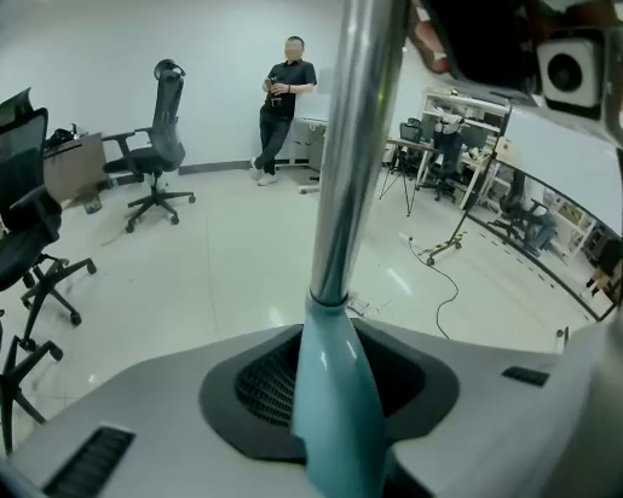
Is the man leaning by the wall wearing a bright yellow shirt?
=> No, it's dark.
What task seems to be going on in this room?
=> No clear task is under way; the robot seems to be idle or moving about an office or lab while a man stands by the wall.
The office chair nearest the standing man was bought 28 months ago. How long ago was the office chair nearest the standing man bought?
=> It was bought 28 months ago.
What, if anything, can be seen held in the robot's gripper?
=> No object can clearly be seen held in a gripper.
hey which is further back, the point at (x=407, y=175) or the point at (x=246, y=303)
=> the point at (x=407, y=175)
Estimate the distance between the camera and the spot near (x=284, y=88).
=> 127cm
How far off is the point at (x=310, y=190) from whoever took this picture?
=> 191cm
